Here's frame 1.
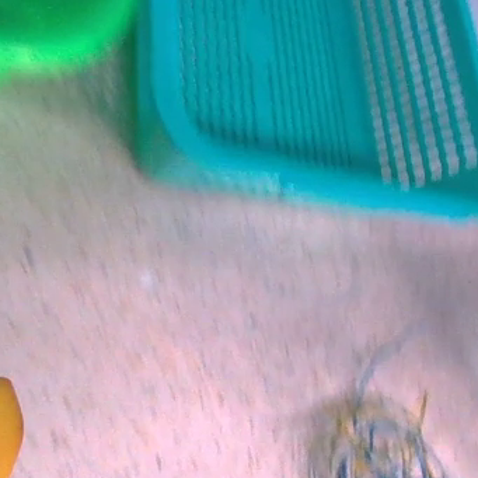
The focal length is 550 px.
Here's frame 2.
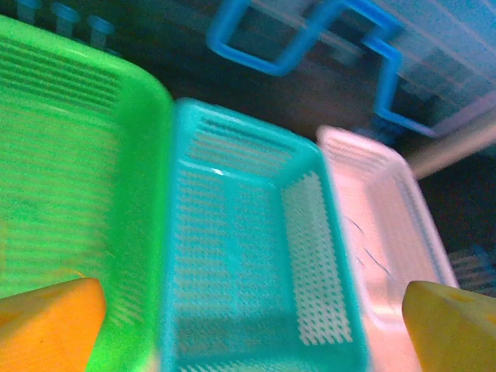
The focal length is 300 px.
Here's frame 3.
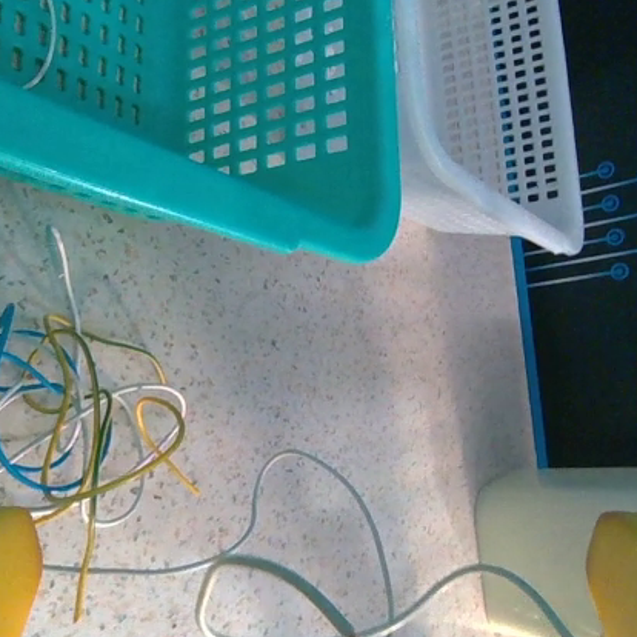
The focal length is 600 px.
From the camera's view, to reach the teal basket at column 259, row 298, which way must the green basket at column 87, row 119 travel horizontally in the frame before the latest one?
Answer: Right.
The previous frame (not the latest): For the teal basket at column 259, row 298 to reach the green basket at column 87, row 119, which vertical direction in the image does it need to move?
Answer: Up.
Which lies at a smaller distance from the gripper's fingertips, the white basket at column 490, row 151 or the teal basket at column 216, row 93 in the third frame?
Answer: The teal basket.
